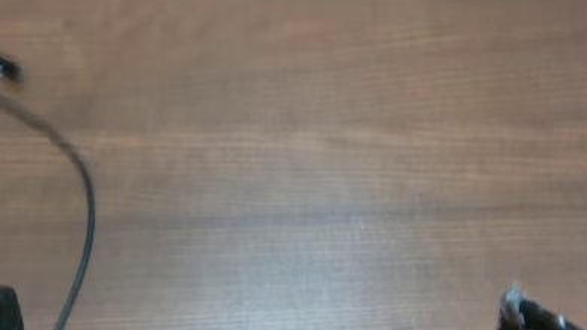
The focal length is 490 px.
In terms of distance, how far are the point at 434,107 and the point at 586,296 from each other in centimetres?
18.6

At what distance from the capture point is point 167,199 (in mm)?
352

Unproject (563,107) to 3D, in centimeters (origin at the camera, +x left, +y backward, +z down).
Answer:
(-25.3, -46.9, -5.4)

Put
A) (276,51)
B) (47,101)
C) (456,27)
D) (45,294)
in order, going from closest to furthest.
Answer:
(45,294) → (47,101) → (276,51) → (456,27)

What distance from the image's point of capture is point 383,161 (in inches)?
15.83

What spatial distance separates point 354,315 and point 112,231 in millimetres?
175

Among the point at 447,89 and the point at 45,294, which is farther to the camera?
the point at 447,89

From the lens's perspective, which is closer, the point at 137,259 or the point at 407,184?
the point at 137,259

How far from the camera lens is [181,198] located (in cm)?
35.5

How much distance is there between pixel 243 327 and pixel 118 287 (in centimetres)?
8.6

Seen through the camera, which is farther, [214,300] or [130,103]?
[130,103]

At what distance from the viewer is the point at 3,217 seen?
1.062 feet

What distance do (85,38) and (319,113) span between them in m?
0.21

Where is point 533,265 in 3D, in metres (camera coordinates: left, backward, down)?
(-0.180, -0.381, 0.076)

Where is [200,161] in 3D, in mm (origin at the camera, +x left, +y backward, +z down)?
(71, -372, -3)

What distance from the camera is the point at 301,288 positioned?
339 millimetres

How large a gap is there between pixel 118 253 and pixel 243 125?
0.14m

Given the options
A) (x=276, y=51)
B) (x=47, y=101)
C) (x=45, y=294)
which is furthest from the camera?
(x=276, y=51)

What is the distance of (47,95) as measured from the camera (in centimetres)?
37.6

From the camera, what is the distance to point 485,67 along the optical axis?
479 millimetres

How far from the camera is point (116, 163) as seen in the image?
1.175 feet

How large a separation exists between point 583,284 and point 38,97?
1.454 ft

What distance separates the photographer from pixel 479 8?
1.714ft
